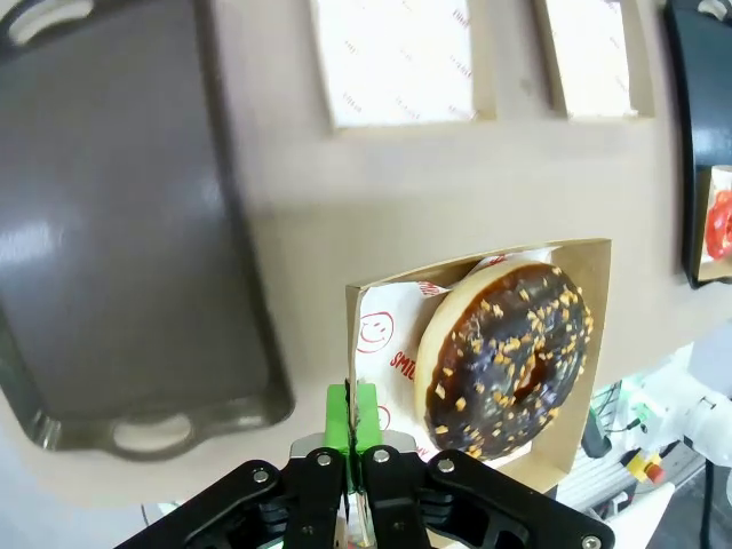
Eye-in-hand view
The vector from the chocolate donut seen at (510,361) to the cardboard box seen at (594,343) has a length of 63 millimetres.
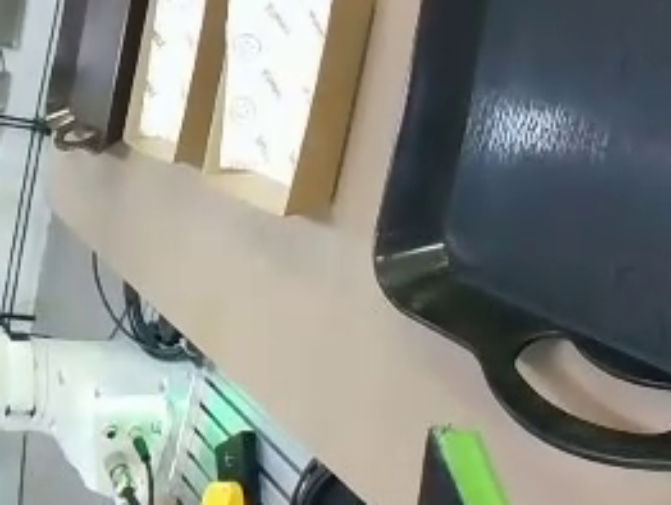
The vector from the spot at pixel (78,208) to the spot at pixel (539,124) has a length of 702 millimetres.
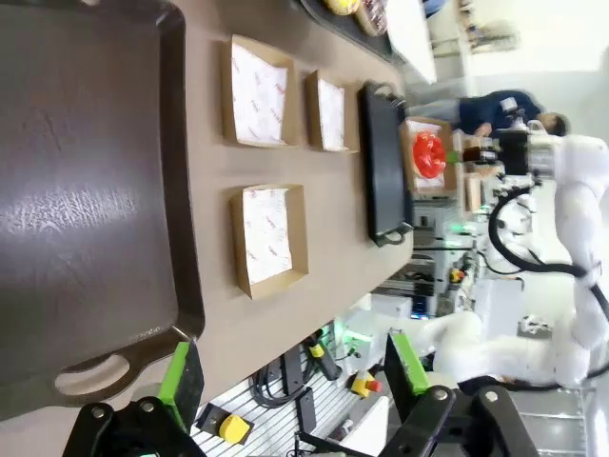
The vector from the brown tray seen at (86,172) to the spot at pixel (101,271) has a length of 95 millimetres.
